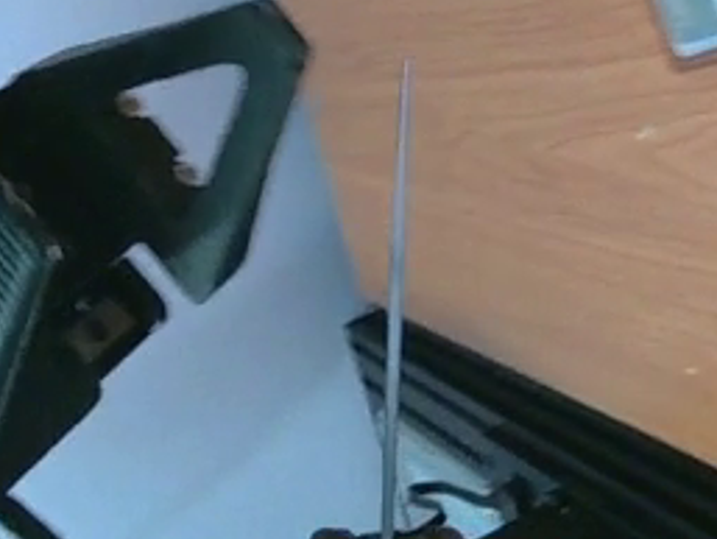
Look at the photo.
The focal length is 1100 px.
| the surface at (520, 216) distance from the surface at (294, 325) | 12.9 in |
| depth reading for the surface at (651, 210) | 15.5 in |
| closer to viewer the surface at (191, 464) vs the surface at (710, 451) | the surface at (710, 451) |
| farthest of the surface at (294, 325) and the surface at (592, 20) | the surface at (294, 325) |
